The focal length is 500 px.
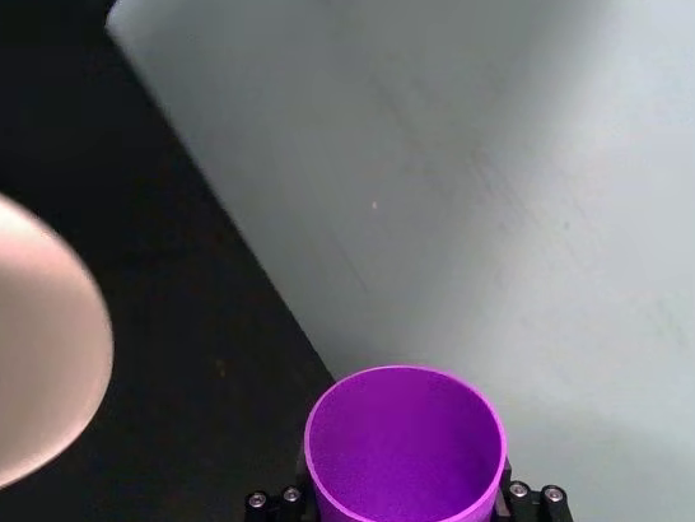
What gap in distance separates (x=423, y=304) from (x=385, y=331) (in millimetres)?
77

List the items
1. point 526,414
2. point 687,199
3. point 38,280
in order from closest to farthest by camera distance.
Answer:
point 38,280
point 687,199
point 526,414

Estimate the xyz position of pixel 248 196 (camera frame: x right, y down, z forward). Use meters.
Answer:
(-0.164, -0.107, 0.843)

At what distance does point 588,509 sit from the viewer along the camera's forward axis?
27.51 inches

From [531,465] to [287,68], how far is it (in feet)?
2.319

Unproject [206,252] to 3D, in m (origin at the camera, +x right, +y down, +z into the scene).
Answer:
(-0.123, -0.007, 0.444)

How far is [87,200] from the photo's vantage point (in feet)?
1.233

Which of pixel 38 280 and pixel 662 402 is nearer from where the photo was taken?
pixel 38 280

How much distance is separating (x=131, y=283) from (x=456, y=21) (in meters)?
0.556

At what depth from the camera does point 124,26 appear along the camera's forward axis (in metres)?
0.902

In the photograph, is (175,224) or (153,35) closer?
(175,224)

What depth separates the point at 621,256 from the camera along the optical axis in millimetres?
638

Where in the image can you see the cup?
(405, 455)

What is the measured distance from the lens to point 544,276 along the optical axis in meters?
0.679

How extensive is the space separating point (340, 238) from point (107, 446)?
0.528m

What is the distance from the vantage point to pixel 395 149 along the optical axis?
28.93 inches

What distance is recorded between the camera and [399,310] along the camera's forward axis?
768 millimetres

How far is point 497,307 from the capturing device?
2.326 ft
